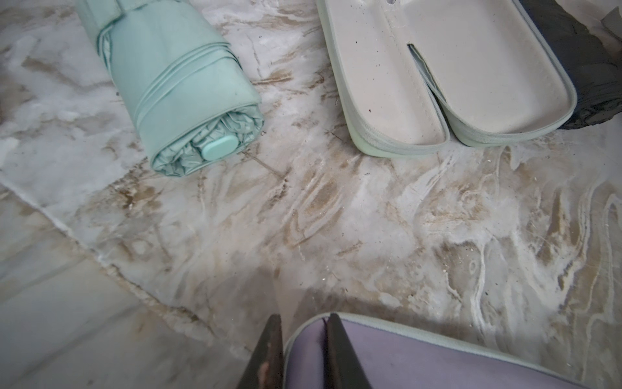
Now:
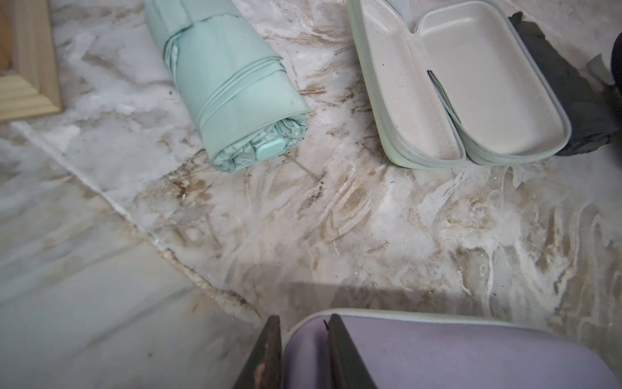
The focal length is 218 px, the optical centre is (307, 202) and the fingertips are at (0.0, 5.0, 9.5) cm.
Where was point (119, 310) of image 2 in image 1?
[57, 335]
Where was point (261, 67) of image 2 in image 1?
[202, 56]
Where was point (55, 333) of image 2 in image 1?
out of view
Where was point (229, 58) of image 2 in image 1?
[164, 48]
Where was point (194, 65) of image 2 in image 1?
[128, 60]
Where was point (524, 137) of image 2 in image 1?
[521, 112]
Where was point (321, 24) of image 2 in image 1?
[287, 3]
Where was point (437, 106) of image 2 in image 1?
[418, 84]
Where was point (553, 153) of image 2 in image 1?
[556, 126]
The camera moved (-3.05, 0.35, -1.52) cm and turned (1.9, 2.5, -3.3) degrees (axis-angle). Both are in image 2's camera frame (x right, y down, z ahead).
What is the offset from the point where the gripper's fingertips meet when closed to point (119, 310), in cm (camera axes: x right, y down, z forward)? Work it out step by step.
Same point in image 1: (57, 335)
Lens distortion: small
Without the rotation = (57, 335) rotated by (-1.9, -2.5, 3.3) degrees = (20, 337)
Shift in x = 20 - 119 = -99 px
Pixels from centre = 20 - 307 = -287 px
Depth = (focal length * move right - pixels from centre * move ahead) / shift = (218 * (-3.05) - (-287) * (-1.52)) / (-99) = (-664.9 - 436.24) / (-99) = -1101.14 / (-99) = 11.1 cm
Right of the camera: about -9.6 cm
Down from the camera: about 5.1 cm
From the fingertips = (right, down, depth) - fingertips = (-9.6, 5.1, 11.1) - (0.0, 5.0, 9.5) = (-9.6, 0.1, 1.6) cm
Between the fingers? no
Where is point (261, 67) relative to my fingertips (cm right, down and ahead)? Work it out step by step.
Same point in image 1: (202, 56)
Lens distortion: small
Without the rotation = (202, 56) rotated by (-1.9, -2.5, 3.3) degrees = (201, 57)
Shift in x = 201 - 261 = -60 px
Pixels from centre = 201 - 307 = -106 px
Depth = (focal length * move right - pixels from centre * move ahead) / shift = (218 * (-3.05) - (-106) * (-1.52)) / (-60) = (-664.9 - 161.12) / (-60) = -826.02 / (-60) = 13.8 cm
Right of the camera: about -2.9 cm
Down from the camera: about -8.0 cm
From the fingertips = (right, down, depth) - fingertips = (-2.9, -8.0, 13.8) - (0.0, 5.0, 9.5) = (-2.9, -13.0, 4.3) cm
Between the fingers? no
